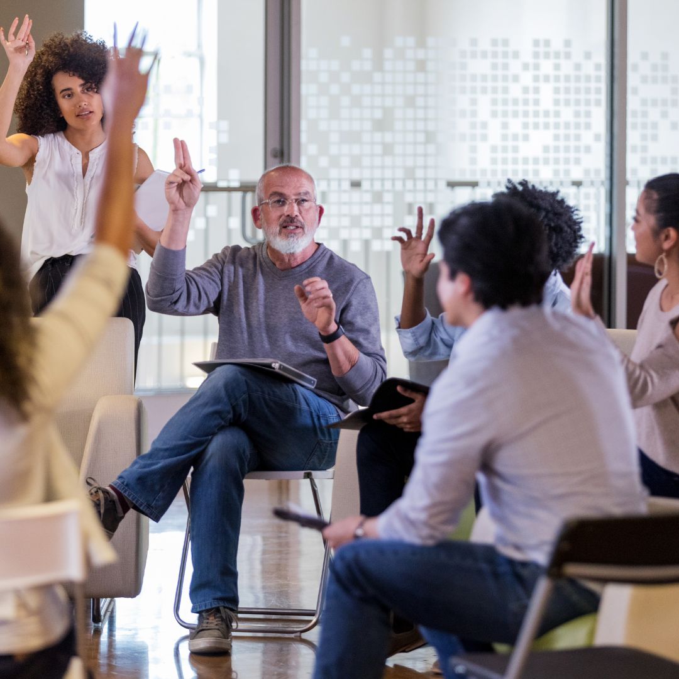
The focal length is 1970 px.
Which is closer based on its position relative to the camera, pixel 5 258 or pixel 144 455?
pixel 5 258

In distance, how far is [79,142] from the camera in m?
6.79

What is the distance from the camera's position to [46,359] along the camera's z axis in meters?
2.34

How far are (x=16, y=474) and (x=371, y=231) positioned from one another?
26.9 ft

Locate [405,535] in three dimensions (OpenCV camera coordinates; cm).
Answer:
(10, 30, 301)

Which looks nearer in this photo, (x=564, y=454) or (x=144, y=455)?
(x=564, y=454)

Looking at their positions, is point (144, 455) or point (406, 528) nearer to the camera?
point (406, 528)

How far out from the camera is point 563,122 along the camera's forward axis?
1083 centimetres

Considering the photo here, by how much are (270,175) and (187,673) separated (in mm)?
2070

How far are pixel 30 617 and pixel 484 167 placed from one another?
8506 mm

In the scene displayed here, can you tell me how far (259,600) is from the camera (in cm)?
600

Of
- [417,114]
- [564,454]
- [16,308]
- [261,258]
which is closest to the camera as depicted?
[16,308]

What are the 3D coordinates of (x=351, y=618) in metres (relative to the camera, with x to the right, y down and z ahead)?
(0.02, 0.44, 3.07)

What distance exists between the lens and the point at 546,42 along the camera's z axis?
10711 mm

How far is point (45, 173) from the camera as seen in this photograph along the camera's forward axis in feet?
22.0

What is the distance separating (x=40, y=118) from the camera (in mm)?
6820

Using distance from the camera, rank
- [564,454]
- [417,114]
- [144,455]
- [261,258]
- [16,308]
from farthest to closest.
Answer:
[417,114] → [261,258] → [144,455] → [564,454] → [16,308]

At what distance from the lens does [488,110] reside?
10.6m

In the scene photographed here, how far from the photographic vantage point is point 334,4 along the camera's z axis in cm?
1019

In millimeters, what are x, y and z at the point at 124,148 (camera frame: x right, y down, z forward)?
(-284, -253, 2604)

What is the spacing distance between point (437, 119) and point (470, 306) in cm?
740

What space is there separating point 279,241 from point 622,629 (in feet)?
10.5

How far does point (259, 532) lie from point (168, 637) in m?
2.76
